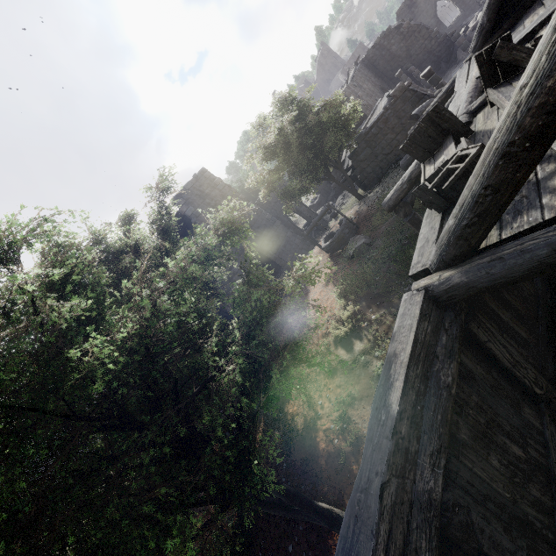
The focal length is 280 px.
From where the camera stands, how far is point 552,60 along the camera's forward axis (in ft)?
6.18

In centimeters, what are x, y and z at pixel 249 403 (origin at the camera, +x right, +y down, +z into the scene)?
(-44, 197, 441)

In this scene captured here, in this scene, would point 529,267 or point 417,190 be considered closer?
point 529,267

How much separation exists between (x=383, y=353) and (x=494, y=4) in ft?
32.7

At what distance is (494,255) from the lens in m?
3.01

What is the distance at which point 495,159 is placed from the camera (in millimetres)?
2464

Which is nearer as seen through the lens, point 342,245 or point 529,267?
point 529,267

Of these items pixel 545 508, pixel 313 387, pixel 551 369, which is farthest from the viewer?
pixel 313 387

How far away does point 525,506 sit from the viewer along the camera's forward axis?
3404 millimetres

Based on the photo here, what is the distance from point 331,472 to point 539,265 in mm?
6043

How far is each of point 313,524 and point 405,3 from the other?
45.9 m

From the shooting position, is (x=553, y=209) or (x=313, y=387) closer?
(x=553, y=209)

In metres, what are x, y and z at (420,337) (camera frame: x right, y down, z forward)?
(1.72, 0.71, 3.38)

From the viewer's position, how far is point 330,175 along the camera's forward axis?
16.4m

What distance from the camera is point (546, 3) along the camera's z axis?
21.0ft

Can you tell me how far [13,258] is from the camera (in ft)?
11.2

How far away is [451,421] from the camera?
310cm

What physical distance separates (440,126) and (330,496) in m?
8.18

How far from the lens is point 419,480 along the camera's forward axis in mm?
2690

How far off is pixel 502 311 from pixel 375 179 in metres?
14.0

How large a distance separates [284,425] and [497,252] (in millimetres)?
7591

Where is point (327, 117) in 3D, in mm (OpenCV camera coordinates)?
(2344, -7592, 13205)

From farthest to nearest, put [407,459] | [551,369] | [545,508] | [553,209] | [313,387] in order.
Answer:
[313,387]
[551,369]
[545,508]
[553,209]
[407,459]
